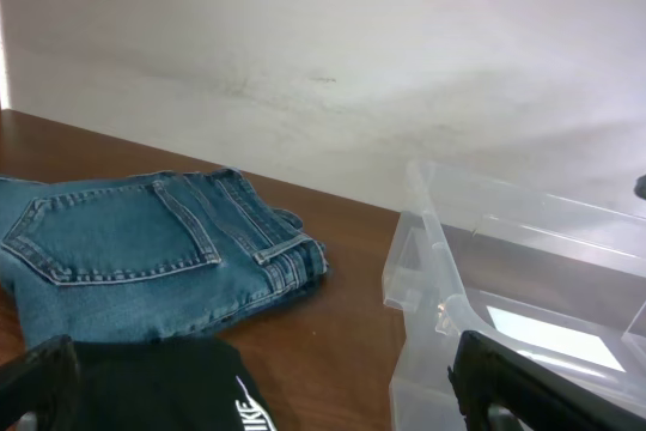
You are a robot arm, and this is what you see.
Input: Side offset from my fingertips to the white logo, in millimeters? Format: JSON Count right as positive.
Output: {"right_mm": -11}
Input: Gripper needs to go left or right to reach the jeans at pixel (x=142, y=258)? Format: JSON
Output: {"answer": "left"}
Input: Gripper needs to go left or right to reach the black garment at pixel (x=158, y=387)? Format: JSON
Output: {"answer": "left"}
